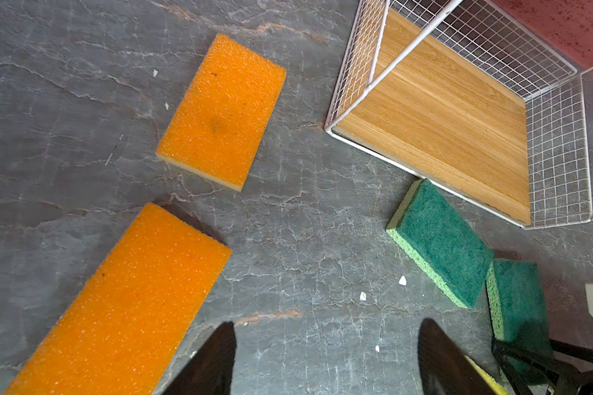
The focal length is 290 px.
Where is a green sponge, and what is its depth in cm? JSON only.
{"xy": [429, 229], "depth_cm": 29.9}
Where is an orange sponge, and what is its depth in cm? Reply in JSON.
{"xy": [87, 380], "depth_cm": 16.7}
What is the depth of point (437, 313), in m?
0.301
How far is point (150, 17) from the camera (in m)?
0.258
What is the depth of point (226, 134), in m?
0.239
